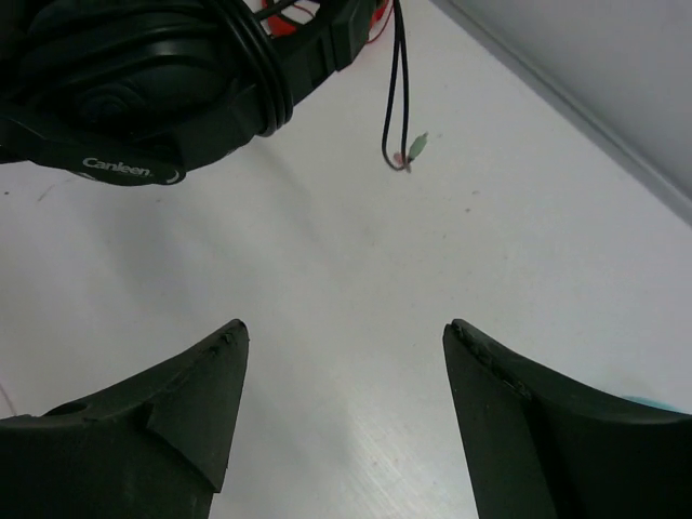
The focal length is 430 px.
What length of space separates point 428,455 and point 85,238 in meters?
0.42

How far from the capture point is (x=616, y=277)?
483 mm

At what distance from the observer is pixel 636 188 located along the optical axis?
0.53m

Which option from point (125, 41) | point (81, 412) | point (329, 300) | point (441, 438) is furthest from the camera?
point (329, 300)

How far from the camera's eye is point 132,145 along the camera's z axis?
0.488 feet

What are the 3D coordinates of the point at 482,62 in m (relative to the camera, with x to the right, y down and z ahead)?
(0.183, -0.279, 0.588)

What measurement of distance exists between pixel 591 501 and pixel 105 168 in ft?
0.53

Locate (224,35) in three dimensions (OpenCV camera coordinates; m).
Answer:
(-0.044, -0.078, 0.145)

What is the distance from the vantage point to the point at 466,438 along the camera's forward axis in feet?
0.40

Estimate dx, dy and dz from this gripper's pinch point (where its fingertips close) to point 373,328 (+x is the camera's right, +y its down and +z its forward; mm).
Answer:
(25, 44, 290)

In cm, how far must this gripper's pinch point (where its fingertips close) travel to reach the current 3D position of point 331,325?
29.1

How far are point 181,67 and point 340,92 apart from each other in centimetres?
43.9

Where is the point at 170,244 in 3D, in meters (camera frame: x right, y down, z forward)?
(-0.194, -0.019, 0.455)

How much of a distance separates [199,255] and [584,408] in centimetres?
43.4

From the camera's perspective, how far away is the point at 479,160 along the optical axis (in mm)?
526

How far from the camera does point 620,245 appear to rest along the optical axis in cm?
49.8

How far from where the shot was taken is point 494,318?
0.45 m

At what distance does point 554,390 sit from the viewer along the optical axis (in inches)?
3.22

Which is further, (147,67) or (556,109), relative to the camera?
(556,109)

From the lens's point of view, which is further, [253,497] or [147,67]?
[253,497]

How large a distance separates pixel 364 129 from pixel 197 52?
0.41 meters

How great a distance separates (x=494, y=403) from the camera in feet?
0.33

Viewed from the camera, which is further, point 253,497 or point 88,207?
point 88,207

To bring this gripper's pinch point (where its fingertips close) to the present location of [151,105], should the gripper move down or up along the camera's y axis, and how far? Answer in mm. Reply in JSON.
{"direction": "up", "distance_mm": 77}

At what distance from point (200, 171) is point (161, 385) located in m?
0.45

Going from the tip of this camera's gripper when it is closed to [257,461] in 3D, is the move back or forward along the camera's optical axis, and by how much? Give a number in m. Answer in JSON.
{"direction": "forward", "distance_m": 0.236}

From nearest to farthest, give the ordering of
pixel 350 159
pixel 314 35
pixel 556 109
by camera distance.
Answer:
1. pixel 314 35
2. pixel 350 159
3. pixel 556 109
